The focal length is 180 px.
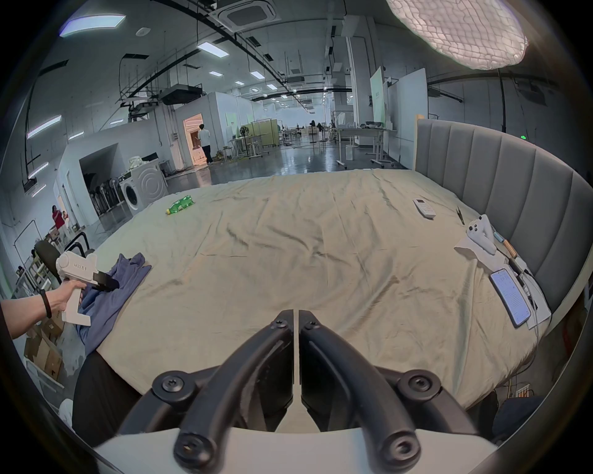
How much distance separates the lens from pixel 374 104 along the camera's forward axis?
3155mm

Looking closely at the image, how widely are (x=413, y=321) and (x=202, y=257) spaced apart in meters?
0.517

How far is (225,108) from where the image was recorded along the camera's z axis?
5.513 meters

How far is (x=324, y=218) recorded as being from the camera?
1.778 feet

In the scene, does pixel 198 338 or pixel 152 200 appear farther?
pixel 152 200

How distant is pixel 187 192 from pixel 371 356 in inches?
54.44

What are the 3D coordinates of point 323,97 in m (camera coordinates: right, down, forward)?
(1.055, -5.481, 5.390)

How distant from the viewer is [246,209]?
665 millimetres

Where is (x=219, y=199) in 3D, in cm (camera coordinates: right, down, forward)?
(-39.3, -19.3, 82.7)

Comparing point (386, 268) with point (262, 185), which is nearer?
point (386, 268)

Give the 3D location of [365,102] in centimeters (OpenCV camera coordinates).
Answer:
(216.9, -427.0, 422.0)

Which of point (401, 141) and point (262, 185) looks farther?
point (401, 141)

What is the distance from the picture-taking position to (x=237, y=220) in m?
0.597

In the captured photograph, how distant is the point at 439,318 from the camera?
0.223 meters

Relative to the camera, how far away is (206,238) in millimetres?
525

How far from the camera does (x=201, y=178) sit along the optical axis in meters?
4.086

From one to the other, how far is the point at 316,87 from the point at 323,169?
5216mm

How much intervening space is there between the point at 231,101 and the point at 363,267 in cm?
843.7

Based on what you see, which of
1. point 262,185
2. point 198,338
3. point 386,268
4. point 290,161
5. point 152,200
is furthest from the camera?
point 290,161

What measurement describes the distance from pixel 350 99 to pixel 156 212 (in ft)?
24.716

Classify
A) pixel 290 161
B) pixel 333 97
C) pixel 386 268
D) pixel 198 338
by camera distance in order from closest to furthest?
pixel 198 338, pixel 386 268, pixel 290 161, pixel 333 97

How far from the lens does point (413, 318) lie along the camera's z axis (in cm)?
23.9

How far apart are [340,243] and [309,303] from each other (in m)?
0.188
